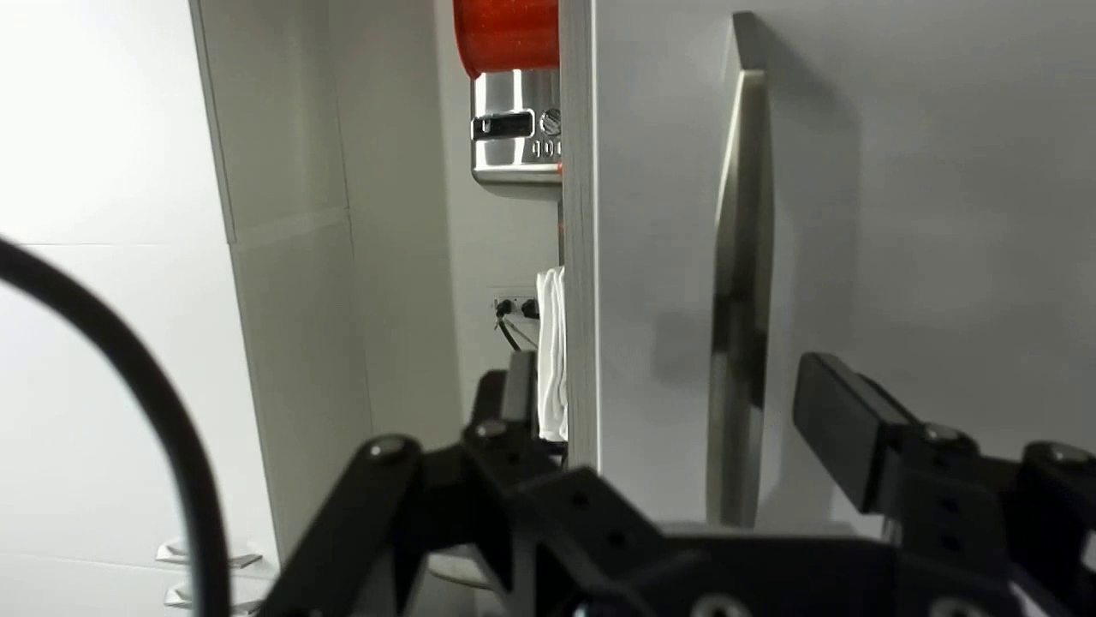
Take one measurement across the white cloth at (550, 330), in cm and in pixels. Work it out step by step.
Actual size ≈ 14.4 cm
Edges: (549, 269), (552, 441)
Apparent size = √((552 - 549)² + (441 - 269)²) = 172 px
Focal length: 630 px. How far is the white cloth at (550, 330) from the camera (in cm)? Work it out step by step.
Depth = focal length · actual size / apparent size = 630 · 14.4 / 172 = 52.7 cm
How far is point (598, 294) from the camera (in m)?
0.192
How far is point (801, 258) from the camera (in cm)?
17.9
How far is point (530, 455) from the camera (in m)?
0.113
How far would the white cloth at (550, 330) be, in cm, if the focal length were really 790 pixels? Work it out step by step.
Depth = focal length · actual size / apparent size = 790 · 14.4 / 172 = 66.1 cm
